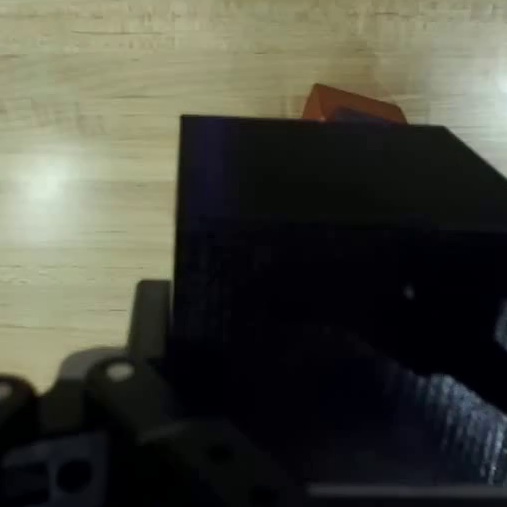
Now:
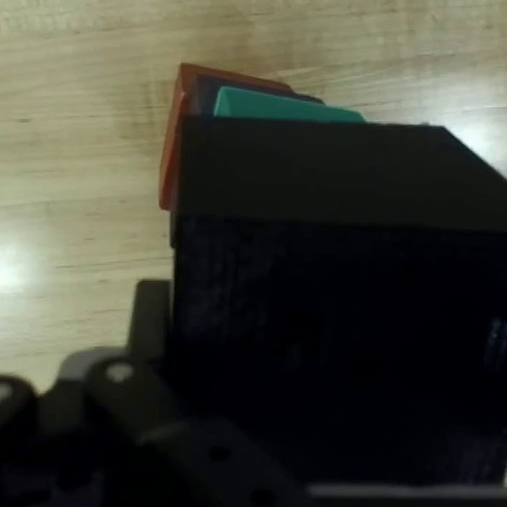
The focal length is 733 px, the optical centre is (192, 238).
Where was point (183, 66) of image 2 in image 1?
[316, 86]
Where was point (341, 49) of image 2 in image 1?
[447, 82]
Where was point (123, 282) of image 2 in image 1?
hidden
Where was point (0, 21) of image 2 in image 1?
[175, 40]
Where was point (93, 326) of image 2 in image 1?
hidden
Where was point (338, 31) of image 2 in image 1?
[447, 68]
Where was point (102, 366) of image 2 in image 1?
on the gripper
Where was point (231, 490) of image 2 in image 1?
on the gripper
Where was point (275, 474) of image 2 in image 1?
on the gripper
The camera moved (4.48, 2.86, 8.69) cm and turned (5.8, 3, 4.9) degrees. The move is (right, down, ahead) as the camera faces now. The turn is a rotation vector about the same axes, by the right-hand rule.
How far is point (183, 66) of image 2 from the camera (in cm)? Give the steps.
Same point in image 1: (316, 86)
Lens distortion: small
With the camera's turn undone = (316, 86) rotated by (-5.8, -3, -4.9) degrees = (265, 155)
Parallax in y = 155 - 66 = 89 px
Pixels from centre = 155 - 238 = -83 px
Depth = (focal length × move down - pixels from centre × move ahead) / parallax = (733 × 2.86 - (-83) × 8.69) / 89 = (2096.38 - (-721.27)) / 89 = 2817.65 / 89 = 31.7 cm
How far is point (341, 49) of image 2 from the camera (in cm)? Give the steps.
Same point in image 1: (447, 82)
Lens distortion: small
With the camera's turn undone = (447, 82) rotated by (-5.8, -3, -4.9) degrees = (390, 141)
Parallax in y = 141 - 49 = 92 px
Pixels from centre = 141 - 238 = -97 px
Depth = (focal length × move down - pixels from centre × move ahead) / parallax = (733 × 2.86 - (-97) × 8.69) / 92 = (2096.38 - (-842.93)) / 92 = 2939.31 / 92 = 31.9 cm
